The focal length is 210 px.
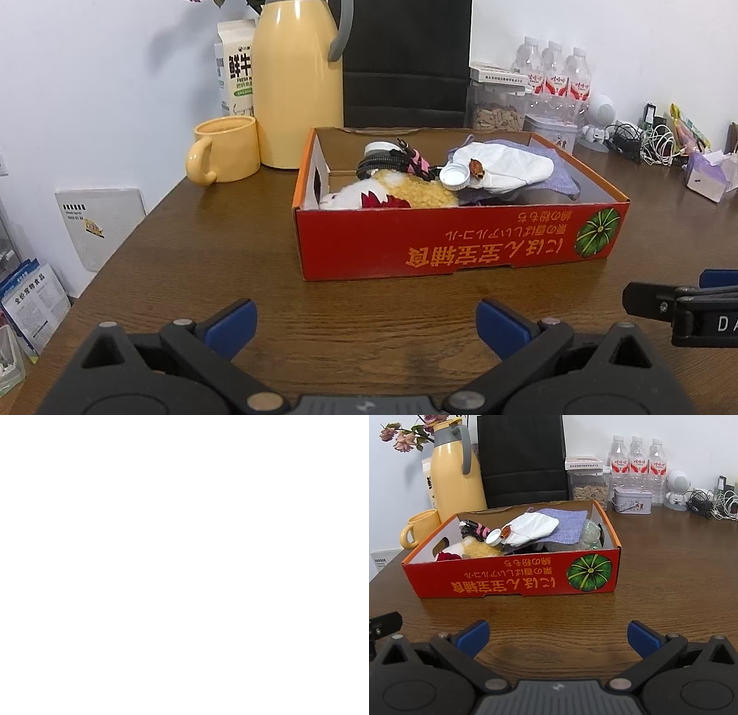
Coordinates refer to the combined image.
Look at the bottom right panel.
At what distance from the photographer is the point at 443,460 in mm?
428

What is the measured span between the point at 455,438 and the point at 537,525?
1.180 ft

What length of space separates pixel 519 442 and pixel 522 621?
0.497 meters

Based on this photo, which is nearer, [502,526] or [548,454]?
[502,526]

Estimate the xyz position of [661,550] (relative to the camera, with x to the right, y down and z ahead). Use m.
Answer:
(0.213, -0.030, 0.381)

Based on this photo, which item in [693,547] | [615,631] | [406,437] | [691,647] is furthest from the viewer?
[406,437]

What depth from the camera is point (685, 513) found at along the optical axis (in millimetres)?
569

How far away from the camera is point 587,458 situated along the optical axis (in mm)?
557

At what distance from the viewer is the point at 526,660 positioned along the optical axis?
0.690 ft

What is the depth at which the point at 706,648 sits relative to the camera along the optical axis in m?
0.066

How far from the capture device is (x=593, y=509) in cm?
43.9

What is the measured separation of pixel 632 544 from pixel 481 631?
0.368 metres

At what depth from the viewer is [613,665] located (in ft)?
0.638

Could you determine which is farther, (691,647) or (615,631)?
(615,631)

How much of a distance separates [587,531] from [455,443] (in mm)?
393

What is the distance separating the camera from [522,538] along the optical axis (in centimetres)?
29.9

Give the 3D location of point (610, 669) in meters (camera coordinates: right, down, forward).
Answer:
(0.057, 0.106, 0.191)
